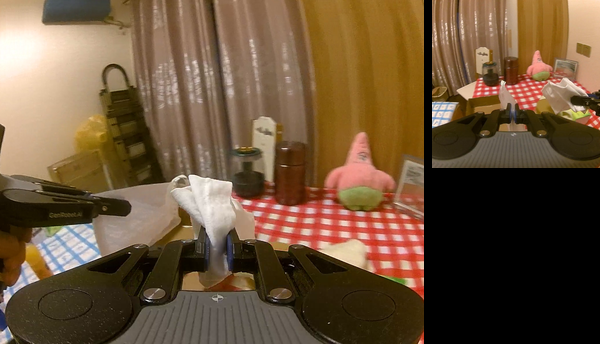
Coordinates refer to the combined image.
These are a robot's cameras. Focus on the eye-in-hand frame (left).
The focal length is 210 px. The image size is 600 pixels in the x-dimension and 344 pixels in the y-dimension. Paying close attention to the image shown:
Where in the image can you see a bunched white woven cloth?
(212, 208)

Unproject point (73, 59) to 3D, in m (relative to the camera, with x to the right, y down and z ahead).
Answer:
(-1.391, -1.142, 1.612)

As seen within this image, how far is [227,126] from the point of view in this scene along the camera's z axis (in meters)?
1.829

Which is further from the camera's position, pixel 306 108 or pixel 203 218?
pixel 306 108

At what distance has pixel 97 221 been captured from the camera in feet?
0.688

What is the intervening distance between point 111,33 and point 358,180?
105.83 inches

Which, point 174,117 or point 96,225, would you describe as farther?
point 174,117

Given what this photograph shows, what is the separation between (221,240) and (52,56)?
7.590 feet

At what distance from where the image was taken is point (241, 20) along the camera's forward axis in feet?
4.667

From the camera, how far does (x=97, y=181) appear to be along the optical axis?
155.0 cm

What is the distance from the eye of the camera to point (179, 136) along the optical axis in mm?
2144

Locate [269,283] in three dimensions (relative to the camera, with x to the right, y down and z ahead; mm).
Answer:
(18, 34, 58)

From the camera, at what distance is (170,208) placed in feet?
1.004

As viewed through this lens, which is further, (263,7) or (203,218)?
(263,7)

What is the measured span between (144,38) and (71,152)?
55.71 inches

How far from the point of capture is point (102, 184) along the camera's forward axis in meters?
1.596

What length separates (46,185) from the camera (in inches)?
7.34

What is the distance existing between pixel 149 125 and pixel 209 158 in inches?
33.75
